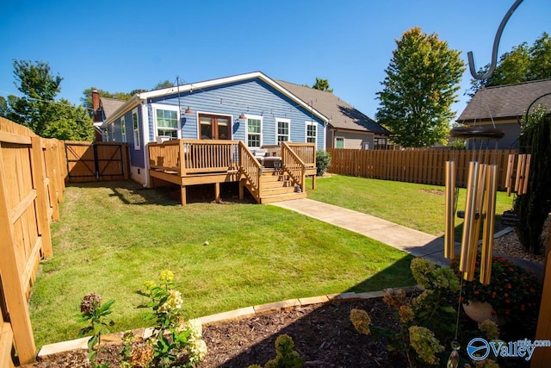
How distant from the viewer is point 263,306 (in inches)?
106

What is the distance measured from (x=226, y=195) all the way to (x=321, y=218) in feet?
14.0

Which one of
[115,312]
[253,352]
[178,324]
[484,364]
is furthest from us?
[115,312]

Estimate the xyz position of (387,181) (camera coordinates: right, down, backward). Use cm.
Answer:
(582, -13, -1359)

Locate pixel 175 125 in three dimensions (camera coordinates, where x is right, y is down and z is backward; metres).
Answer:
(-3.99, -2.33, -10.42)

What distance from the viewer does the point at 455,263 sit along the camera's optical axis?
2654 mm

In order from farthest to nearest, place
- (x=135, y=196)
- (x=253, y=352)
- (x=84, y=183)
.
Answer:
(x=84, y=183) → (x=135, y=196) → (x=253, y=352)

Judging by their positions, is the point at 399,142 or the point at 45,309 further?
the point at 399,142

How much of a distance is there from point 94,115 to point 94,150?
14.7 meters

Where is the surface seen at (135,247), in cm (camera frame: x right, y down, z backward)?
(-248, 113, -464)

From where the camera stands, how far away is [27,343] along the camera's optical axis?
6.66 feet

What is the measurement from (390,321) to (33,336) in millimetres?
3137

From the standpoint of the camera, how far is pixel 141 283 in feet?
11.3

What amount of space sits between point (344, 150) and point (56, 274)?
49.0 ft

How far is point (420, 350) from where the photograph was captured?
4.81 feet

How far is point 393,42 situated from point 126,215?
24.6m

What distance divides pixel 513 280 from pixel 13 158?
5.05 meters

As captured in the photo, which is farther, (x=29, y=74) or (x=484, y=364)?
(x=29, y=74)

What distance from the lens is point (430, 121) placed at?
2195cm

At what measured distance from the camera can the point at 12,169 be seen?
9.22 ft

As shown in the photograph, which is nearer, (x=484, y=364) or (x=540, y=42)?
(x=484, y=364)

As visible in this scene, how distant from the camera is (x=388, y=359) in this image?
1.99 metres

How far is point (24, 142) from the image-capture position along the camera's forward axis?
3258mm
